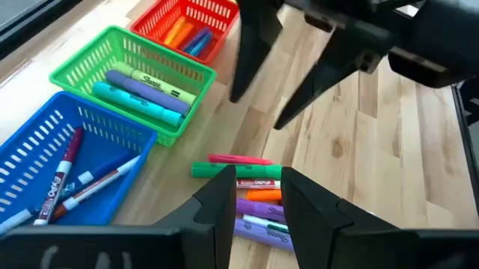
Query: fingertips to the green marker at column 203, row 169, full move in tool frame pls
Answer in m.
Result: 0.057 m to the left, 0.085 m down, 0.172 m forward
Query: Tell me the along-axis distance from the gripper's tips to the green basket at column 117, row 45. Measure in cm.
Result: Around 24.8 cm
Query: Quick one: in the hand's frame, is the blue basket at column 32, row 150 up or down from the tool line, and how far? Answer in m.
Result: 0.039 m down
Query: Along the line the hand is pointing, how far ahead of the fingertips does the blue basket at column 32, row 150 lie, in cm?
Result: Around 12.1 cm
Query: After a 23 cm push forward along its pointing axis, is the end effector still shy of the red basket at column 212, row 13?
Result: Yes
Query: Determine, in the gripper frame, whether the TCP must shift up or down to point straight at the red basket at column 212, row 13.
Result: Up
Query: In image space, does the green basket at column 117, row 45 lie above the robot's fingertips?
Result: Yes
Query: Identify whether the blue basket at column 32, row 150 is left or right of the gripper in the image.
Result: Left
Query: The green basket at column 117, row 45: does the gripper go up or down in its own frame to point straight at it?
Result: Up
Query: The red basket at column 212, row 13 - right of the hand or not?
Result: No
